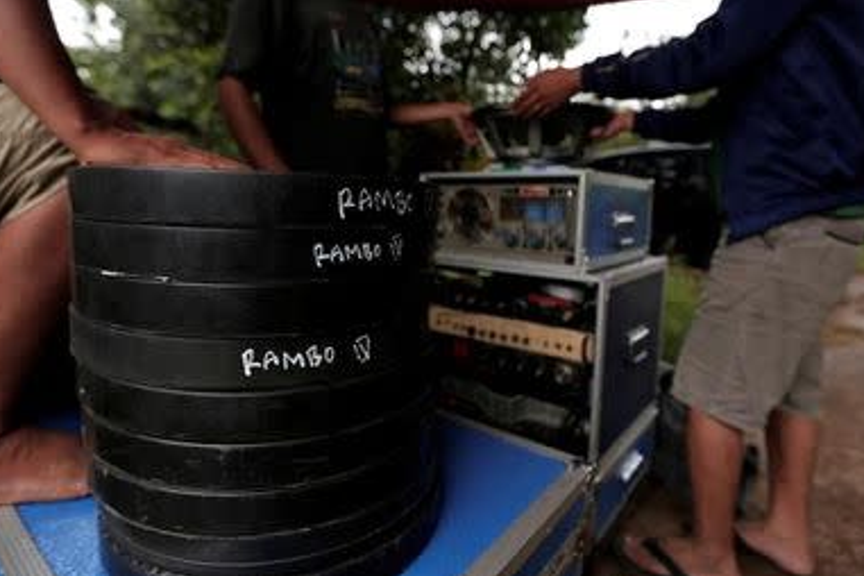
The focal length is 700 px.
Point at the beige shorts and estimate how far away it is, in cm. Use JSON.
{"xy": [767, 320], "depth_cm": 139.0}
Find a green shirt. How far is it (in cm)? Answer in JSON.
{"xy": [309, 69], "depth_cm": 172.5}
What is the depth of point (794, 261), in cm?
138.0
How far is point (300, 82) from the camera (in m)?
1.73
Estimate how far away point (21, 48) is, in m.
0.84
